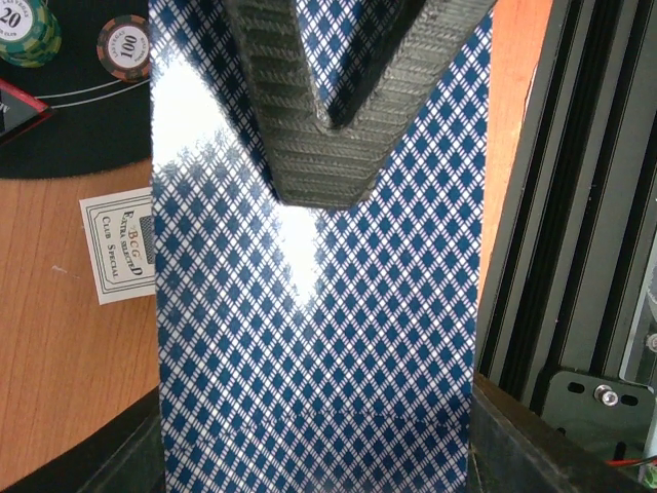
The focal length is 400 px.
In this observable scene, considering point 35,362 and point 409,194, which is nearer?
point 409,194

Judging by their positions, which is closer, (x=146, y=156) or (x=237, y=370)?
(x=237, y=370)

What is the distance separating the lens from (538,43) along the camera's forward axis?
10.08 inches

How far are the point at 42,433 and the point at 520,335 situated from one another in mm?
328

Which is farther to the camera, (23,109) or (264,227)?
(23,109)

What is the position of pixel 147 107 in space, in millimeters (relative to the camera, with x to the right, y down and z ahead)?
(-114, -91, 257)

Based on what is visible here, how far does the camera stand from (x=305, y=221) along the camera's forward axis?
0.068 meters

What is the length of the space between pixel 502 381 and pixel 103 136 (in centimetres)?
31.2

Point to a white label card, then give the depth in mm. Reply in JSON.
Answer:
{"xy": [117, 247], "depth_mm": 241}

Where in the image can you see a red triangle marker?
[14, 110]

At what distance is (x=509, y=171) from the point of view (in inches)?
10.16

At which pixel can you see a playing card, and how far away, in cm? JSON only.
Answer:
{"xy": [308, 339], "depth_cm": 7.0}

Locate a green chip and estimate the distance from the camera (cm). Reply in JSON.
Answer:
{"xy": [21, 26], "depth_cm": 23.5}

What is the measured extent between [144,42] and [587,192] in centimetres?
30.1

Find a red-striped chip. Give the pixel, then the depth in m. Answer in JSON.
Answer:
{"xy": [123, 45], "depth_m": 0.248}

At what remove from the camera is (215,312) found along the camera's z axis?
2.64 inches

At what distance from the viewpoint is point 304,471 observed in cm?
7.5

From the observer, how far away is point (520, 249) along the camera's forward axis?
0.270 metres

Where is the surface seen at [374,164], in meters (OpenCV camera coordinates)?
(0.008, -0.013, 0.063)

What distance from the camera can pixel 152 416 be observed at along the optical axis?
0.222ft

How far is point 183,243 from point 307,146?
25mm

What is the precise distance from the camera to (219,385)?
0.069 meters
